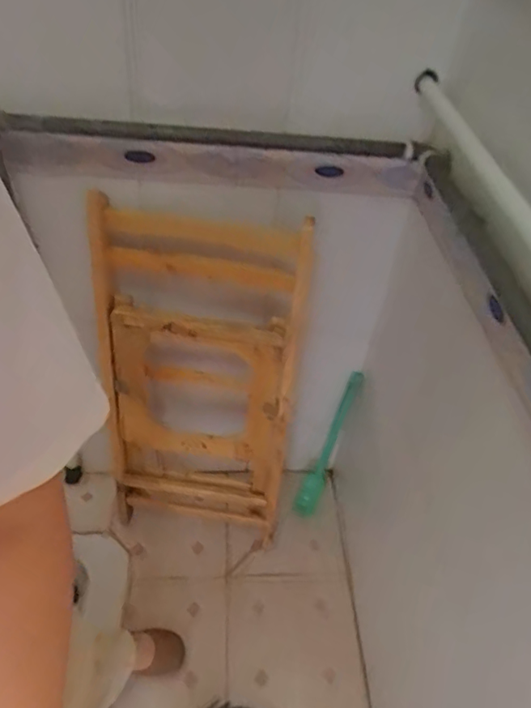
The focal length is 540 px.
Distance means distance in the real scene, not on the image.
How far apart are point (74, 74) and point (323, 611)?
4.121 ft

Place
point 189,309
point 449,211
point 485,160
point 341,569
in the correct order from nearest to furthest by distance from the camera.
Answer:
point 485,160, point 449,211, point 189,309, point 341,569

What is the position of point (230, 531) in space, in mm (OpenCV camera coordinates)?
(-89, 446, 1359)

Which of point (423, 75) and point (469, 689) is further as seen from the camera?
point (469, 689)

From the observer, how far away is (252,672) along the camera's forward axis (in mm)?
1192

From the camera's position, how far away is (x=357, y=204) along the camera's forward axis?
3.305ft

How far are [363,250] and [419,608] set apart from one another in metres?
0.839

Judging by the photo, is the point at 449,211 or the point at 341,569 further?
the point at 341,569

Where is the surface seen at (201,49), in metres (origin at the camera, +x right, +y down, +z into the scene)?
(-0.110, -0.525, 0.930)

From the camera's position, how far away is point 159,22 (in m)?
0.906

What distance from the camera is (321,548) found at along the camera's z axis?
1.381 m

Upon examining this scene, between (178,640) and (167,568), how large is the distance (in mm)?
189

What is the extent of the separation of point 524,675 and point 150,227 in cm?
114.0

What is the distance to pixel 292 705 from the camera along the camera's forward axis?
114.3 cm

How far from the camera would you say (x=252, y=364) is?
1.049 metres

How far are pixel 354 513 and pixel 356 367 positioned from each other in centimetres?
42.8

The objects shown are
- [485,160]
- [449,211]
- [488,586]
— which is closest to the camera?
[485,160]

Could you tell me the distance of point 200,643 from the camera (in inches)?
48.53

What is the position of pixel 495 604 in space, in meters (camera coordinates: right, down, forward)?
(0.512, 0.557, 1.198)

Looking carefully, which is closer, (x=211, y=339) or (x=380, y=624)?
(x=211, y=339)

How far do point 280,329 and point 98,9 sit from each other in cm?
60.3

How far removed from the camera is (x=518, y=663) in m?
1.102

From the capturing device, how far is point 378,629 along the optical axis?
1.259 m
